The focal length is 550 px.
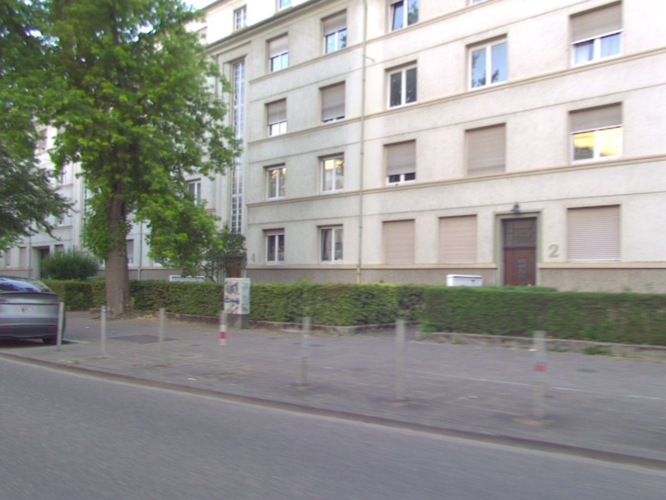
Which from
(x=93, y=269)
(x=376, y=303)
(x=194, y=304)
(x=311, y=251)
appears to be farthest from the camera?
(x=93, y=269)

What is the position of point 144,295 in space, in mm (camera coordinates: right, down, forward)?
(-6487, 1542, 19536)

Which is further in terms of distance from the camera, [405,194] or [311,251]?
[311,251]

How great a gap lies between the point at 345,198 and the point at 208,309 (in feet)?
27.4

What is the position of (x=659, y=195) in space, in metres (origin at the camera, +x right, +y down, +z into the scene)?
(9.28, -1.52, 14.91)

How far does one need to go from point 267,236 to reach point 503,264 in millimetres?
12348

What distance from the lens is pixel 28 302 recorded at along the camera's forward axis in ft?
41.1

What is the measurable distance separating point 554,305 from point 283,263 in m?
16.9

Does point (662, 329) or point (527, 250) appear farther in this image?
point (527, 250)

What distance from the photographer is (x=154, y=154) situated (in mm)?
17140

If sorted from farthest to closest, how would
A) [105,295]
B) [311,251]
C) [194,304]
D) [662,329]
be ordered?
[311,251] > [105,295] > [194,304] > [662,329]

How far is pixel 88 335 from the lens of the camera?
1524cm

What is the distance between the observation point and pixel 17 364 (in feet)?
33.1

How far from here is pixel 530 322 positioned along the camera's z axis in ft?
34.4

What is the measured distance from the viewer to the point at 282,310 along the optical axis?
14.7m

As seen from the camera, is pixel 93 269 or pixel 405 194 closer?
pixel 405 194

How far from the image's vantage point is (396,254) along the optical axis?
2138cm

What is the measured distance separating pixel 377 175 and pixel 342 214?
2.30 m

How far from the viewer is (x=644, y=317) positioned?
937 cm

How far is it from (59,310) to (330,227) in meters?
12.7

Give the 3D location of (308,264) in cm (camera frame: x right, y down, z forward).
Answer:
(-106, 63, 2444)

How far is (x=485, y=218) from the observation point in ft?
61.0

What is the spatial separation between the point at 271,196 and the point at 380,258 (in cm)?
807
